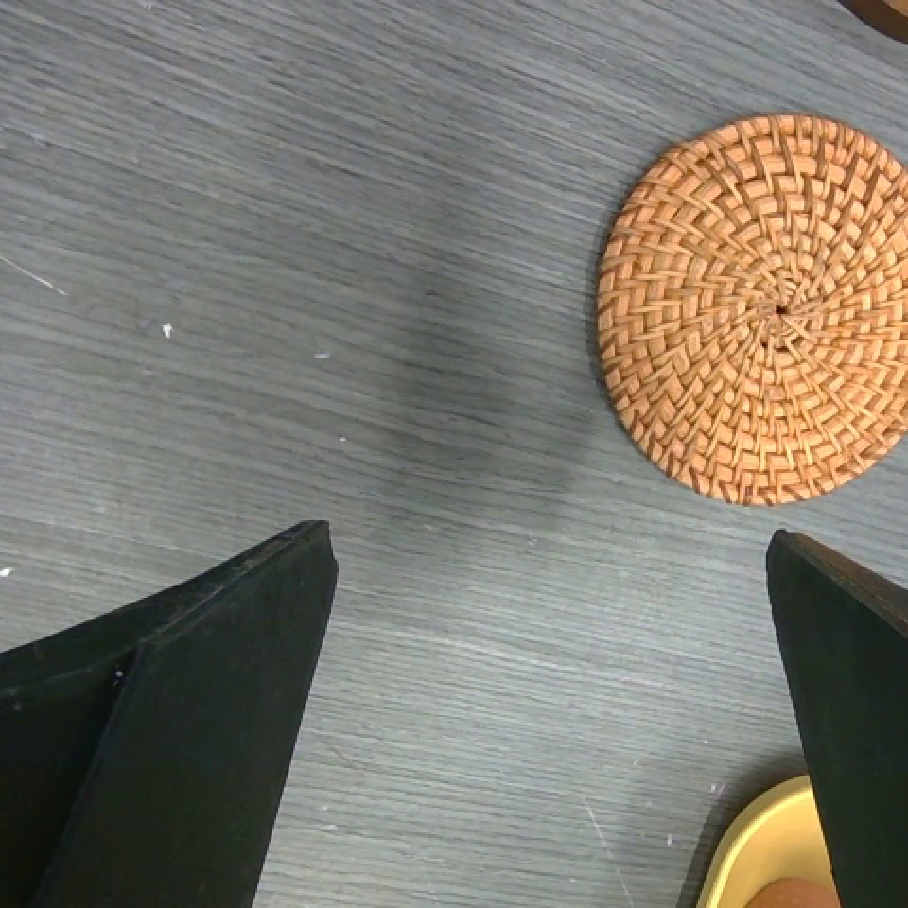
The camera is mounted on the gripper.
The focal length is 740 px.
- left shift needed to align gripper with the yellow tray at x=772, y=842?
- No.
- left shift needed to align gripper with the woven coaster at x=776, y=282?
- No.
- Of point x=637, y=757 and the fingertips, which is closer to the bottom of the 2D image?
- Point x=637, y=757 is nearer the bottom of the 2D image than the fingertips.
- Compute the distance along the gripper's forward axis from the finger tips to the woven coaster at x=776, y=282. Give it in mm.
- Around 84 mm forward.
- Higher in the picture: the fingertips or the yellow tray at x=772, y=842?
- In the picture, the fingertips appear higher than the yellow tray at x=772, y=842.
